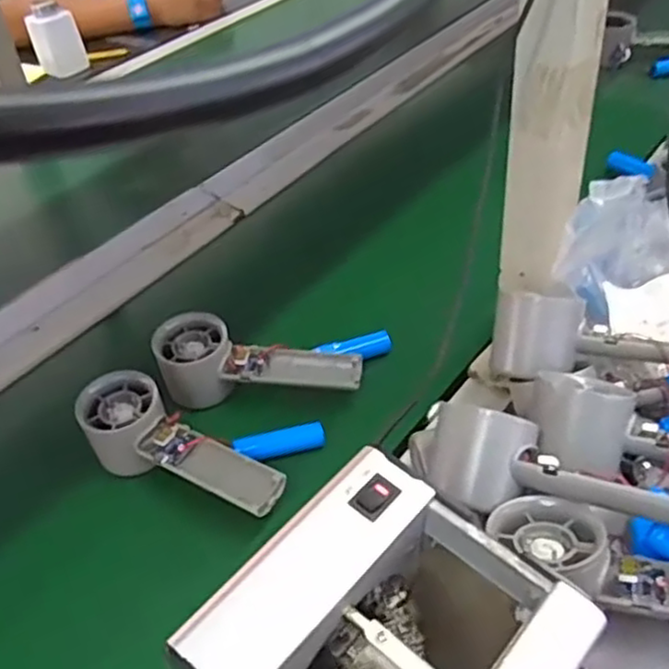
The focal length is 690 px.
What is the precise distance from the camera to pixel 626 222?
50.2 centimetres

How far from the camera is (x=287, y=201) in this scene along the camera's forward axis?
0.720 meters

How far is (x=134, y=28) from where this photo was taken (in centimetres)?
110.8

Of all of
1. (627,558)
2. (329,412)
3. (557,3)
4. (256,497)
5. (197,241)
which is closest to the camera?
(627,558)

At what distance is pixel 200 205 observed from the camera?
737mm

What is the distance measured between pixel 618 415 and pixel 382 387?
0.667ft

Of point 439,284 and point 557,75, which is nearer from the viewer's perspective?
point 557,75

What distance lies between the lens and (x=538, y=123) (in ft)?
1.420

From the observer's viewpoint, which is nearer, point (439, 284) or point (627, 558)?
point (627, 558)

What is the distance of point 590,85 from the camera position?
1.377ft

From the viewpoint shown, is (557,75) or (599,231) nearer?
(557,75)

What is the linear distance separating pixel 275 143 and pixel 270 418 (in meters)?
0.426

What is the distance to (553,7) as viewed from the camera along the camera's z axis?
388 millimetres

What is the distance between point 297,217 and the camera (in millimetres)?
695

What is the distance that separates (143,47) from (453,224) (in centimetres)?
73.1

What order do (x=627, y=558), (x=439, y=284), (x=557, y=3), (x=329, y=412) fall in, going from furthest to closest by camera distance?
(x=439, y=284)
(x=329, y=412)
(x=557, y=3)
(x=627, y=558)

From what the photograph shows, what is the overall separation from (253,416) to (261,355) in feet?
0.159

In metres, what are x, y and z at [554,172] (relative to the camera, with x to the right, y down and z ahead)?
(0.142, -0.104, 0.448)

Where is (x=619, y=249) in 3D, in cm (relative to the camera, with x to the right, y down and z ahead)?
(21.1, -6.3, 51.3)

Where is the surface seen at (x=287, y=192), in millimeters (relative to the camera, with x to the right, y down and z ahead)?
(-51, -152, 738)

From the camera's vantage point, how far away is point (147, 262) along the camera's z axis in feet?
2.189

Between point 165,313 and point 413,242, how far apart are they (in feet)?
0.783

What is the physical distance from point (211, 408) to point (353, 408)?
11.1 centimetres
